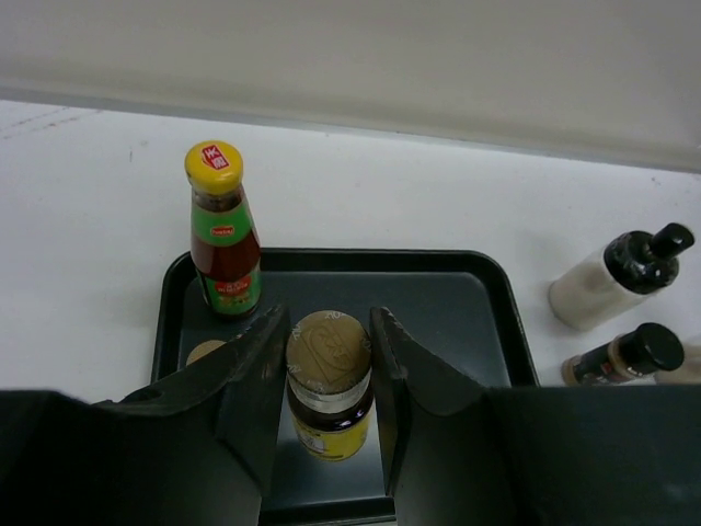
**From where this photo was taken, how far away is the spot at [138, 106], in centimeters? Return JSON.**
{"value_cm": 50.6}

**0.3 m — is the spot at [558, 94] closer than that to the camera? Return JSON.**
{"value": false}

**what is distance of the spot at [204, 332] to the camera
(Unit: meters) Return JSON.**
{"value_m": 0.390}

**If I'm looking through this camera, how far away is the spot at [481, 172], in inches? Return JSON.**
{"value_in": 21.6}

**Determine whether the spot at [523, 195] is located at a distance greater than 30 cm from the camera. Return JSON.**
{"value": true}

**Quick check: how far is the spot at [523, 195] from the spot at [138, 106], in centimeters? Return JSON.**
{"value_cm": 48.6}

